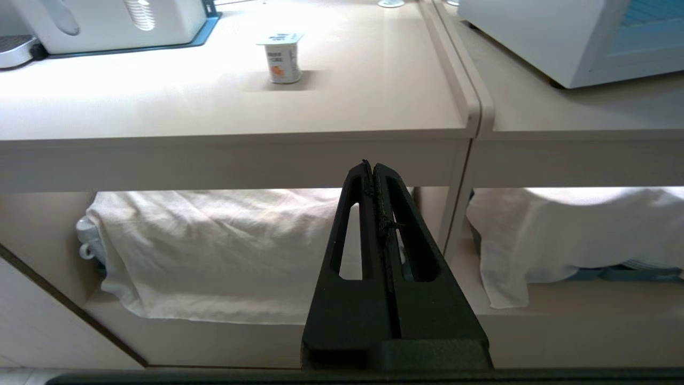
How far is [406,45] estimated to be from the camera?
0.596 m

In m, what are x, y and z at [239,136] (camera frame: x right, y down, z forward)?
(-0.130, -0.071, 0.434)

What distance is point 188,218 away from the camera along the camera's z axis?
781 mm

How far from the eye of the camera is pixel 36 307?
0.791 meters

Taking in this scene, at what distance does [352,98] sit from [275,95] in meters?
0.112

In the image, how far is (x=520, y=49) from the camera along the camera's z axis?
1.674 ft

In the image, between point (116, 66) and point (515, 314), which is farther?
point (515, 314)

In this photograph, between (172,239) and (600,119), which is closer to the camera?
(600,119)

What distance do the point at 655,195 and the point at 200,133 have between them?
2.658 ft

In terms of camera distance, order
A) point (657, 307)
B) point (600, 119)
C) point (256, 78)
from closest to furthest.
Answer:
point (600, 119)
point (256, 78)
point (657, 307)

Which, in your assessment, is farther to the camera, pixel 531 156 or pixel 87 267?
pixel 87 267

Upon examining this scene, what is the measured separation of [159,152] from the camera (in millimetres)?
458

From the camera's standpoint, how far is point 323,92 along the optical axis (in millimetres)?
494

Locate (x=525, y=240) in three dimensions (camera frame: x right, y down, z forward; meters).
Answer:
(0.379, 0.099, 0.720)

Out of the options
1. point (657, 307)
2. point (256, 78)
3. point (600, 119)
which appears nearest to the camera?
point (600, 119)

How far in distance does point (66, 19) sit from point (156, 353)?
879mm

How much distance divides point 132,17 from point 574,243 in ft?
3.149

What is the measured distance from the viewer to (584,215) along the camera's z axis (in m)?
0.672

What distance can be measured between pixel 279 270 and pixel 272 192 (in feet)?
0.579

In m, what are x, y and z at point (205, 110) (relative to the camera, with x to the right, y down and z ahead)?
(-0.190, -0.113, 0.478)

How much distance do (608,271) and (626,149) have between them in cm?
50.5

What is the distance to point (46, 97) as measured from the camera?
537mm

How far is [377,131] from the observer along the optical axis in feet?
1.383
